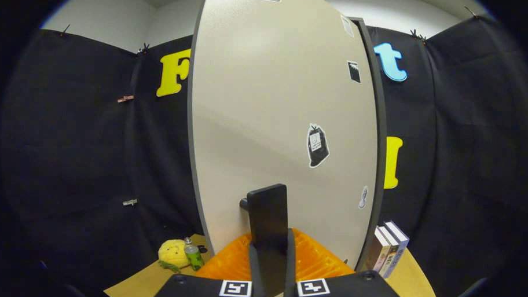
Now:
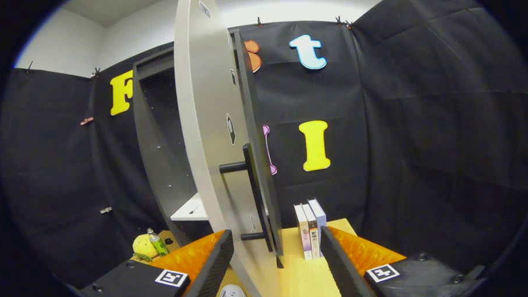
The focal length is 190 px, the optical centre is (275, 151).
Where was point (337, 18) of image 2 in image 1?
[413, 31]
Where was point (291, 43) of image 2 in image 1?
[375, 49]
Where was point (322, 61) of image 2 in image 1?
[403, 74]
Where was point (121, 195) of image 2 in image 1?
[151, 187]
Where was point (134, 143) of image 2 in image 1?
[181, 132]
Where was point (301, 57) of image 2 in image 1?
[385, 65]
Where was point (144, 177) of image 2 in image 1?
[187, 173]
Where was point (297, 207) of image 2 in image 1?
[376, 229]
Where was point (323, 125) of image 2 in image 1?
[399, 142]
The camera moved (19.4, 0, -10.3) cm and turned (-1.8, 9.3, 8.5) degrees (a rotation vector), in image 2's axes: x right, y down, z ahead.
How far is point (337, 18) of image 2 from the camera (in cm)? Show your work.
Same point in image 1: (413, 31)
Lens distortion: too large to triangulate
Depth ≈ 85.4 cm
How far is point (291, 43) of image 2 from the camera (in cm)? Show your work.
Same point in image 1: (375, 49)
Lens distortion: too large to triangulate
Depth ≈ 87.0 cm
